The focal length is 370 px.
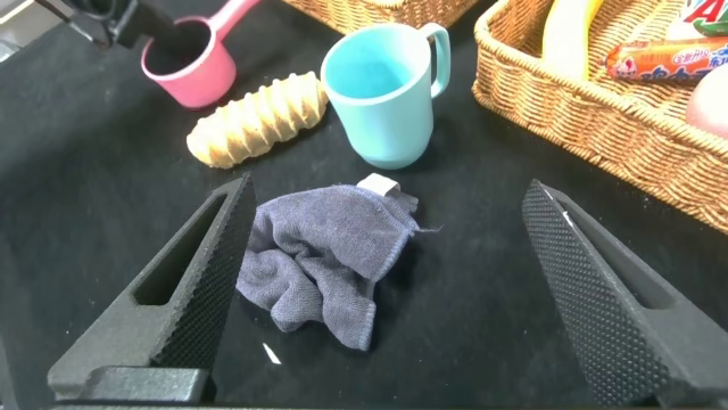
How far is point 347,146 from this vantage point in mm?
351

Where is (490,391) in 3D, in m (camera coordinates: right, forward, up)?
(0.081, 0.230, -0.114)

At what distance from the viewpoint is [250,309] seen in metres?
0.296

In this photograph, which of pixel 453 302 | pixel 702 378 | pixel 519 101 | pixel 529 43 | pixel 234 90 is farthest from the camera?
pixel 234 90

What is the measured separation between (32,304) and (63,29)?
51.5 cm

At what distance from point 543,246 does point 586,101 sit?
18.5 cm

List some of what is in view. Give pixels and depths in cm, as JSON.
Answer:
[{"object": "grey cloth", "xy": [324, 262], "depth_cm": 26.6}]

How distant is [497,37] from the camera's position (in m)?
0.307

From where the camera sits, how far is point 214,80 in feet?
1.293

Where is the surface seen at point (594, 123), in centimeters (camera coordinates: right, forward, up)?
(16.3, 25.5, 5.9)

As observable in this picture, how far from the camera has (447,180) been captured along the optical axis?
0.307m

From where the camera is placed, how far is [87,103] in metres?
0.493

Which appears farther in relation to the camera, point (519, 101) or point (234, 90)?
point (234, 90)

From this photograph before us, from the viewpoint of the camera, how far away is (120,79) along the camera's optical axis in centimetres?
50.3

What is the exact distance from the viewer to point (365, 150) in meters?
0.305

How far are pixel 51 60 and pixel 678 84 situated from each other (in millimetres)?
805

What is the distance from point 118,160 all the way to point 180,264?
41.1cm

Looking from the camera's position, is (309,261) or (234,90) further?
(234,90)
